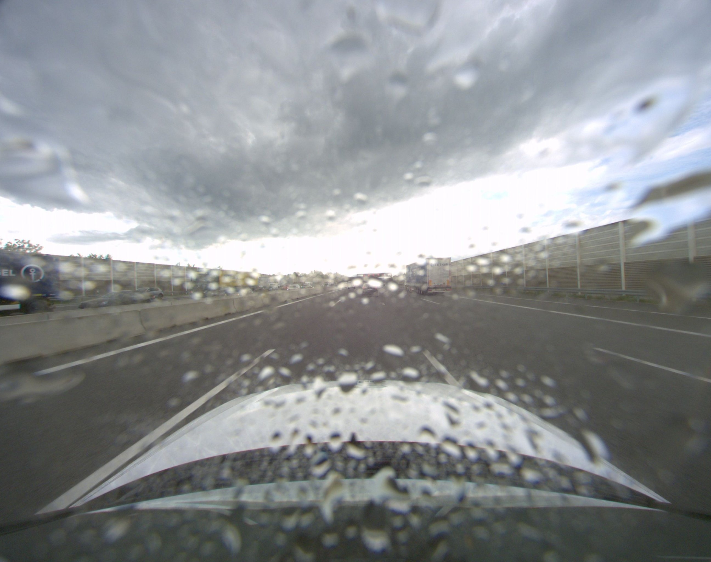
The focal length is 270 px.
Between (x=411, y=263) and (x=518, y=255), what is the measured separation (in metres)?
13.2

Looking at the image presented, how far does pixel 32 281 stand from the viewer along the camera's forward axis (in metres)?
16.7

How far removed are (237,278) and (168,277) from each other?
1833 centimetres

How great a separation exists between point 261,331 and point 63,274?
65.3ft

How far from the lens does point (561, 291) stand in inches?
1019

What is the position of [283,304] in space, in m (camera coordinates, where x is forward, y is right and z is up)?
(20.07, -5.78, -1.86)

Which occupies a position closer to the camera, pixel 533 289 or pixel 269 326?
pixel 269 326

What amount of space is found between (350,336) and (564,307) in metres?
12.7

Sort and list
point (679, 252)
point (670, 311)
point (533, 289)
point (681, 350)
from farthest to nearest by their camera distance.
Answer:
point (533, 289) → point (679, 252) → point (670, 311) → point (681, 350)

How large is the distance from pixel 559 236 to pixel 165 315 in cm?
3160

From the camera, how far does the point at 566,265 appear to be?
25.2 metres

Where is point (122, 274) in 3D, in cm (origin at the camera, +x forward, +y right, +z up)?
(4146, -3707, 79)

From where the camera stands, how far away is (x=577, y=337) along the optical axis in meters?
6.83

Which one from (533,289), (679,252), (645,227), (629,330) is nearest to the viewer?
(629,330)

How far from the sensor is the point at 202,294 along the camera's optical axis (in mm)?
35807

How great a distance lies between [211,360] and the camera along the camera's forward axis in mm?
5425

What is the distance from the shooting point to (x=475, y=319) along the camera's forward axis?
10278 millimetres

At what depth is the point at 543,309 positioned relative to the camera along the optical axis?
527 inches

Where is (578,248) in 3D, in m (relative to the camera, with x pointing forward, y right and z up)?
(23.80, 19.46, 2.73)

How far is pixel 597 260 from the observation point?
21912mm

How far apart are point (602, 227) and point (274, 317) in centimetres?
2566

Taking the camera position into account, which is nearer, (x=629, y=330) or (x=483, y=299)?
(x=629, y=330)
